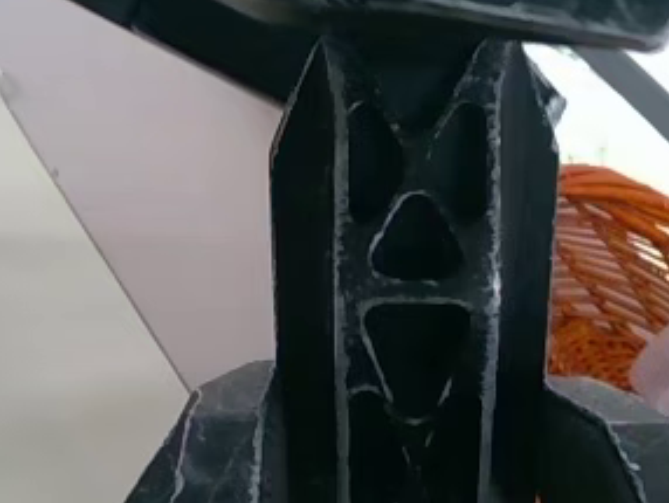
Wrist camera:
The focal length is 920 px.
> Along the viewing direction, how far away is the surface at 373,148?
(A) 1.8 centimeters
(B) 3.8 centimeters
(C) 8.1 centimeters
C
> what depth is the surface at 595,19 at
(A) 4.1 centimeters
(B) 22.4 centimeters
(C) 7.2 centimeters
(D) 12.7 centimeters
C
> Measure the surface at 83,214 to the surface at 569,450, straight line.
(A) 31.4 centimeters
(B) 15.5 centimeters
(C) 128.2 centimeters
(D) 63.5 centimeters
A
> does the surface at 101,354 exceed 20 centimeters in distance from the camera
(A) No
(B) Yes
B
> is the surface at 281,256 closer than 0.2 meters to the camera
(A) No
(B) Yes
B
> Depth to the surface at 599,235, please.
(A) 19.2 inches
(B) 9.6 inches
A
